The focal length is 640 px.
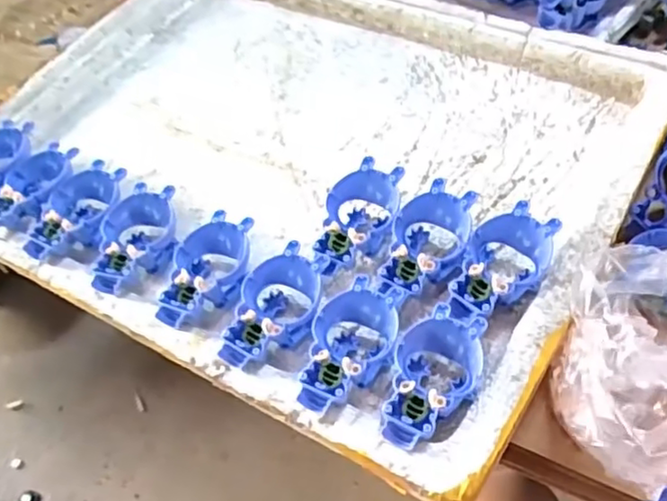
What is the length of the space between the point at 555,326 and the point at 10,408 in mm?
942

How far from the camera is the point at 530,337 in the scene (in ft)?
1.433

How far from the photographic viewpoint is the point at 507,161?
561mm

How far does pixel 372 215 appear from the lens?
55.0 centimetres

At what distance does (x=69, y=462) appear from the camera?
1002mm

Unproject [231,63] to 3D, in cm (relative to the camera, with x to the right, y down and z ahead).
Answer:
(-10.4, -19.5, 71.3)

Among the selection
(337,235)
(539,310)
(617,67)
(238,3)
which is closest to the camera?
(539,310)

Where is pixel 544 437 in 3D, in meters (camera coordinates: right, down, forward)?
(0.150, 0.133, 0.435)

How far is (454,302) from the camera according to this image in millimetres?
463

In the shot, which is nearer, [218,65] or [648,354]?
[648,354]

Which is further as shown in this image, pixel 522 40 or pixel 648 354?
pixel 522 40

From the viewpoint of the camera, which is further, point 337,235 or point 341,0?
point 341,0

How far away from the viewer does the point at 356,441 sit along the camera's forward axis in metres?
0.417

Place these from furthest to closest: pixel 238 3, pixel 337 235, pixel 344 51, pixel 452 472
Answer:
pixel 238 3 > pixel 344 51 > pixel 337 235 > pixel 452 472

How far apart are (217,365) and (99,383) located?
2.178ft

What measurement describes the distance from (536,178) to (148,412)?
2.414 feet

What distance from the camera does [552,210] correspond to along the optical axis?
520 millimetres

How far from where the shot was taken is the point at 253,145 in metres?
0.634

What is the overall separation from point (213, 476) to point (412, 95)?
0.629 metres

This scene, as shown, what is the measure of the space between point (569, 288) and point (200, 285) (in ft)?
0.920

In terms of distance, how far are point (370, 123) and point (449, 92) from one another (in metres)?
0.085

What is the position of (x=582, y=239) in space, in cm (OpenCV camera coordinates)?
(19.0, -0.9, 47.7)

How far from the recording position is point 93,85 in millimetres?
729
